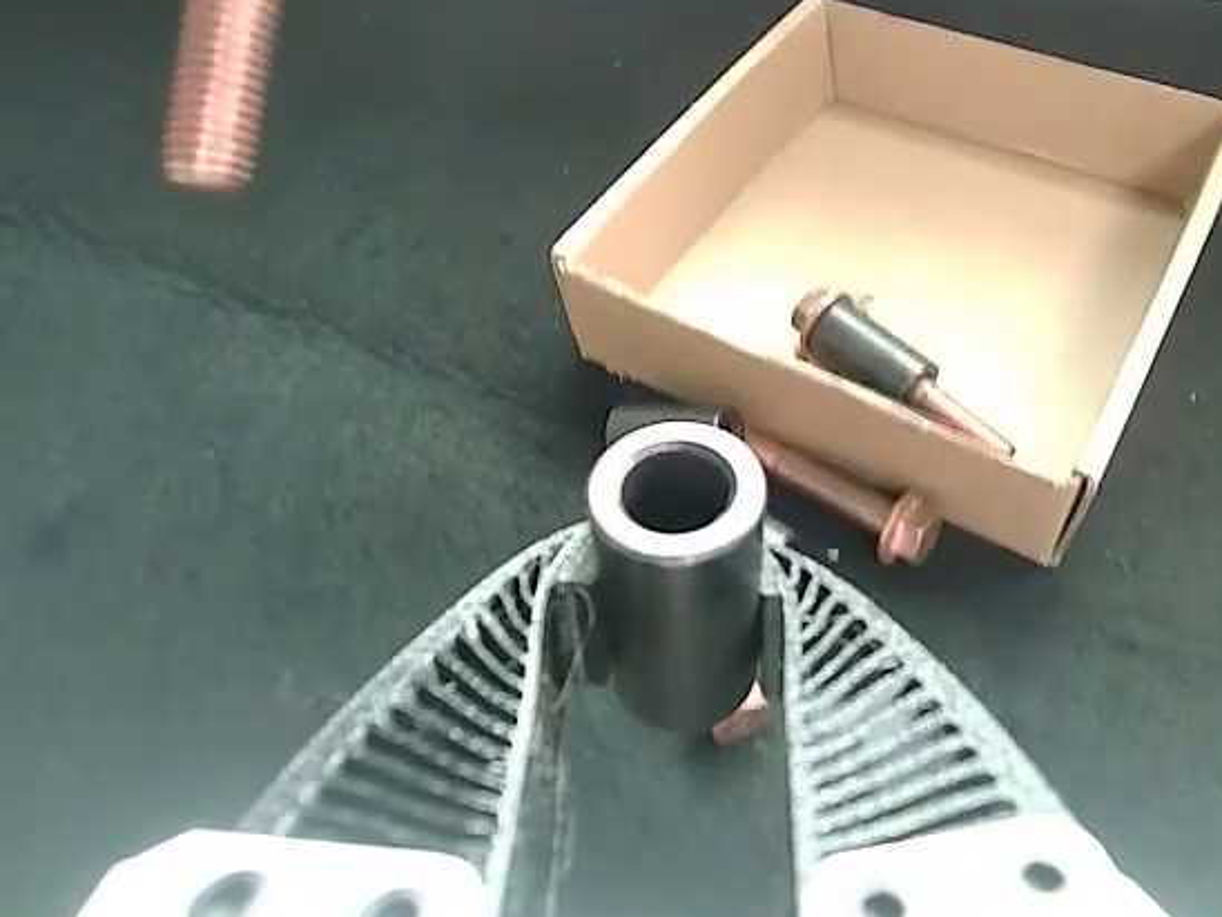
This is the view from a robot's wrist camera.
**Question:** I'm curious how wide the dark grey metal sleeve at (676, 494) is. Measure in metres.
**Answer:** roughly 0.018 m

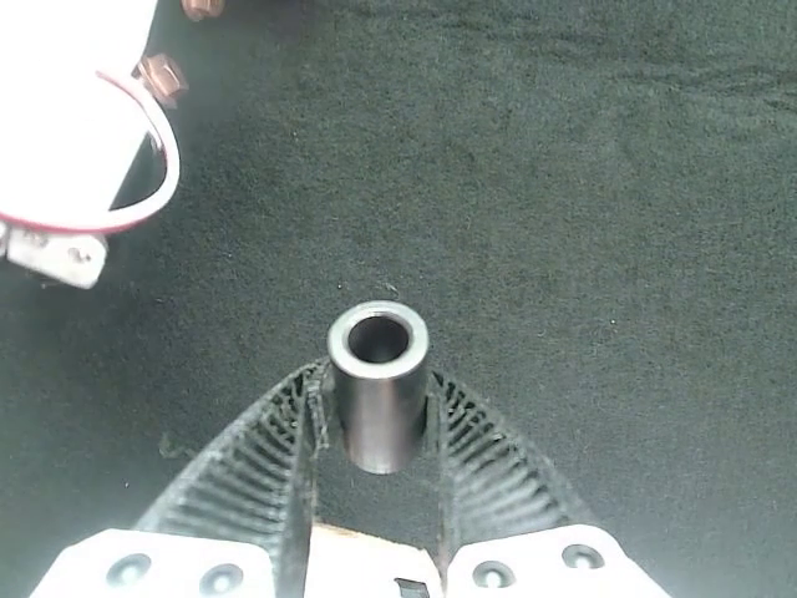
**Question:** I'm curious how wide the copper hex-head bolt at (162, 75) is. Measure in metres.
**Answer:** roughly 0.020 m

